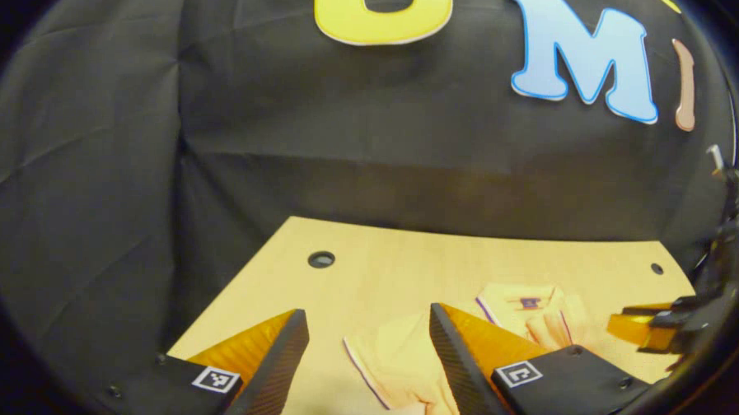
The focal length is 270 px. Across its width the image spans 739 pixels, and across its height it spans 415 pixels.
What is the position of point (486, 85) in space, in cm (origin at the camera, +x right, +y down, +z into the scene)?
(23.9, -27.7, 44.2)

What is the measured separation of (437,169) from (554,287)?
379 mm

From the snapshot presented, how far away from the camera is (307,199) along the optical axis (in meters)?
0.686

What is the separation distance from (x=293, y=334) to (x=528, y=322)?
0.401 m

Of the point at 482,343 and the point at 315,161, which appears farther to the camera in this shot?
the point at 315,161

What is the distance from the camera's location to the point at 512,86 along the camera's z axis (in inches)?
16.74

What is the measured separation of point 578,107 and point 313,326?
2.277ft

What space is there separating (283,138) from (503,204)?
22.16 inches

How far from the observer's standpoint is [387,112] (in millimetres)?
527

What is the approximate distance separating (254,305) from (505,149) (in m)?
0.597

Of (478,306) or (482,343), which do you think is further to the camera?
(478,306)

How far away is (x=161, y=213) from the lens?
2.340 feet

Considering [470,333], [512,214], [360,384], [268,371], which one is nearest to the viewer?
[268,371]

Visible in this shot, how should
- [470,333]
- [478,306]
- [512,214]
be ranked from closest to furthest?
1. [470,333]
2. [478,306]
3. [512,214]

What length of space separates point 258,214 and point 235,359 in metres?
0.747

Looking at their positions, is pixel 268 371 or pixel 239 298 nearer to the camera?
pixel 268 371

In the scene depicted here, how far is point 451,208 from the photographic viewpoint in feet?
1.928

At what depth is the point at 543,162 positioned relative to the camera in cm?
47.2

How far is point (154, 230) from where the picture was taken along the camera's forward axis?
2.260ft

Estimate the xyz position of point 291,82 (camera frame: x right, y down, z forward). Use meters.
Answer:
(-0.191, -0.341, 0.552)

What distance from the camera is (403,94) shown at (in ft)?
1.640

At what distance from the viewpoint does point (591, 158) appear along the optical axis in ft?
1.388

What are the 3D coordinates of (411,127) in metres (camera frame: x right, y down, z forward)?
(0.089, -0.192, 0.527)
